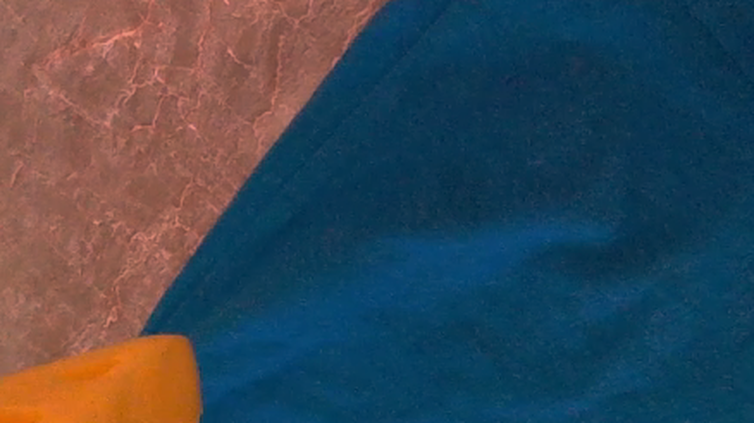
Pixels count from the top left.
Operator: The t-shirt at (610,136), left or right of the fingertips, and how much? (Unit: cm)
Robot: right 2.9 cm
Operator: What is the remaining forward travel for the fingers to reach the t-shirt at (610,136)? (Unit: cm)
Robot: 6.3 cm
